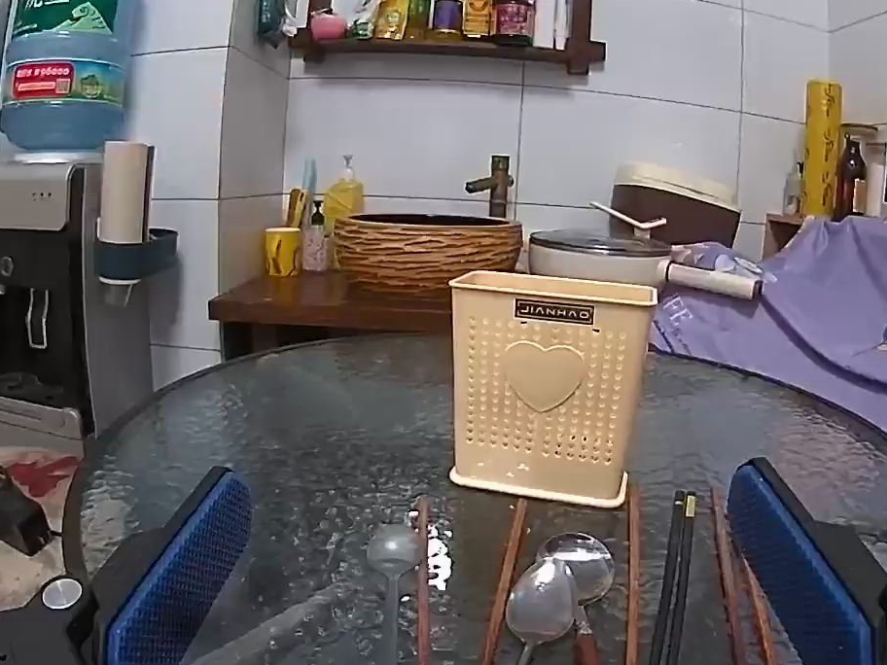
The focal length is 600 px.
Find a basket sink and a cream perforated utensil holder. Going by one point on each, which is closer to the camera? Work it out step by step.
Basket sink: pixel (430, 250), depth ≈ 106.2 cm
Cream perforated utensil holder: pixel (547, 386), depth ≈ 40.9 cm
Comparison: 40.9 < 106.2
Closer to the camera: cream perforated utensil holder
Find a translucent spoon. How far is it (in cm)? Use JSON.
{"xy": [393, 605], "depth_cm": 29.8}
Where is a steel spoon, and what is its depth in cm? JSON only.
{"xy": [522, 653], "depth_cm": 26.2}
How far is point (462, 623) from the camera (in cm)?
28.8
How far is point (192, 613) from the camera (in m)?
0.081
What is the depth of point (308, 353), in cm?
76.0
